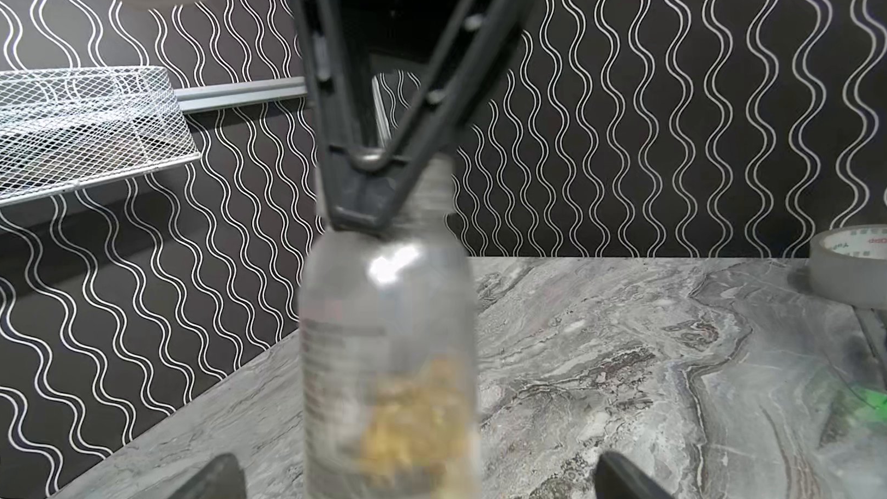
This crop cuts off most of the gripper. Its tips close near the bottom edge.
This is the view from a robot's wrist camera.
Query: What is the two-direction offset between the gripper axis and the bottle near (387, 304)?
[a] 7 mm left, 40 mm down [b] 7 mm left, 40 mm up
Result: [b] 7 mm left, 40 mm up
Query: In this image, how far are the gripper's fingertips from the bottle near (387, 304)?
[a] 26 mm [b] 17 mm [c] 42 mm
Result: [c] 42 mm
